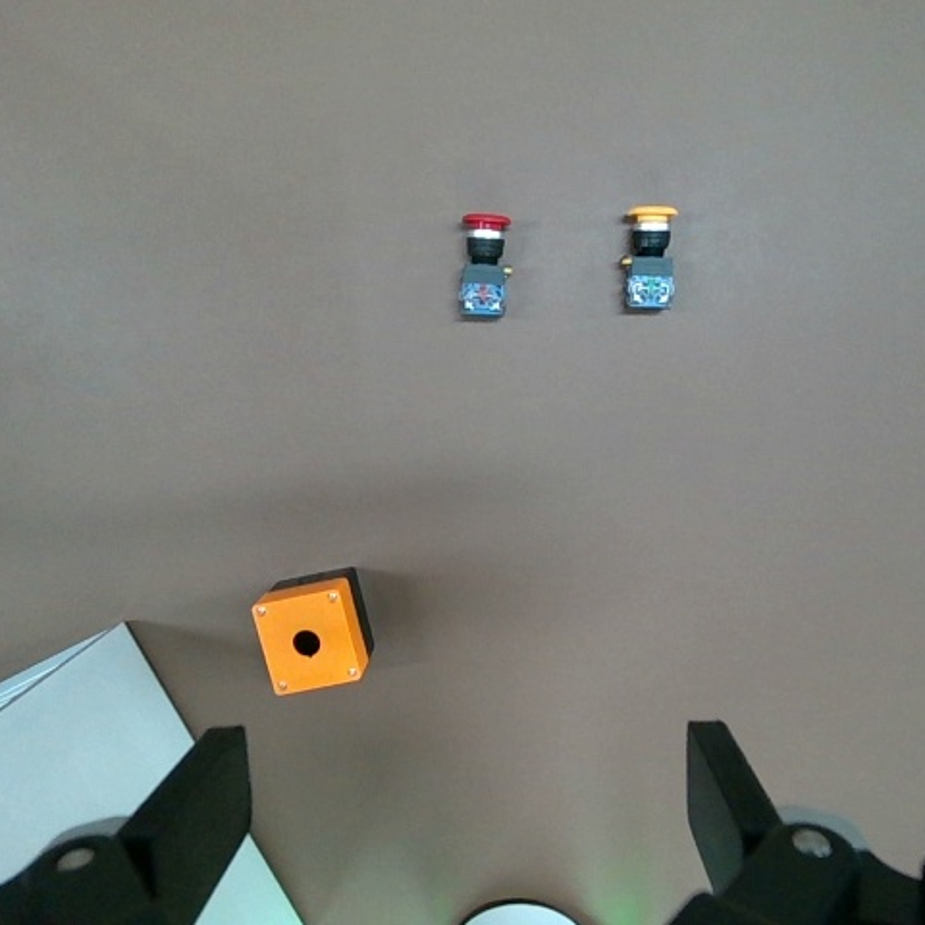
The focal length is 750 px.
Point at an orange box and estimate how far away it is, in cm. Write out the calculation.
Location: (313, 627)
Edge pixels: (260, 645), (367, 619)
Size in the image = √((367 − 260)² + (645 − 619)²) = 110 px
Physical size ≈ 8.6 cm
Depth = focal length × physical size ÷ size in the image = 750 × 8.6 ÷ 110 = 58.6 cm
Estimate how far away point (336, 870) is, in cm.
69.3
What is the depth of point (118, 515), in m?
0.637
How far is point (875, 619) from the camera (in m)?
0.650
